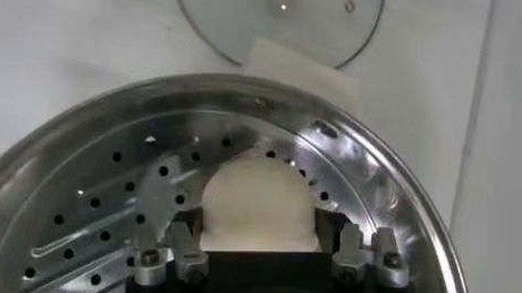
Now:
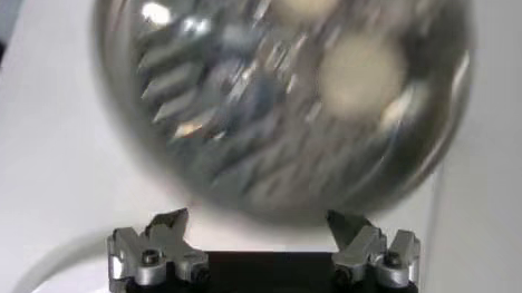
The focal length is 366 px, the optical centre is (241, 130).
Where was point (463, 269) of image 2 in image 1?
out of view
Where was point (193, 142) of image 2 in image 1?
out of view
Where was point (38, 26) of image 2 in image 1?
out of view
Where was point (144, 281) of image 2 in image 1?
on the gripper
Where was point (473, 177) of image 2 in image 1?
out of view
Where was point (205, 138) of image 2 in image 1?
out of view
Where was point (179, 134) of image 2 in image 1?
out of view
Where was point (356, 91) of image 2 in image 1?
out of view
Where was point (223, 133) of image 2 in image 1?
out of view
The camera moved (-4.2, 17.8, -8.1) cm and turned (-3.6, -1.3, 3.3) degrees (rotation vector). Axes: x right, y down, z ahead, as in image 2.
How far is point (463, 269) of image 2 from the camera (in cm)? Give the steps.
Match in image 1: out of view, so can't triangulate
Depth ≈ 49.6 cm
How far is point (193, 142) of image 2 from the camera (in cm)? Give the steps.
Match in image 1: out of view, so can't triangulate
Depth ≈ 31.7 cm
